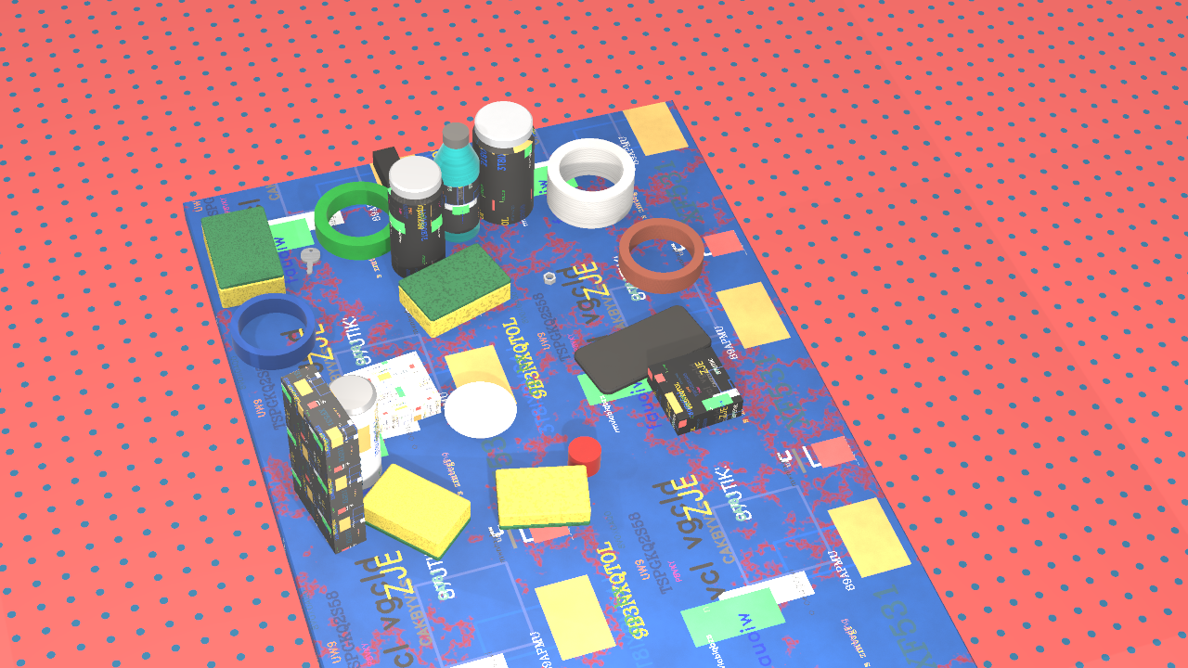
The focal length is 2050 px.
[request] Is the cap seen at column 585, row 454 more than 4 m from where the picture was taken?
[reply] no
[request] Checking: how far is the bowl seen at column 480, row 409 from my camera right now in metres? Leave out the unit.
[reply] 2.22
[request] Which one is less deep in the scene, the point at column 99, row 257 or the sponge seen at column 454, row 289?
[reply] sponge seen at column 454, row 289
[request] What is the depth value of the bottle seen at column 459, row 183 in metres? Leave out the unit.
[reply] 2.32
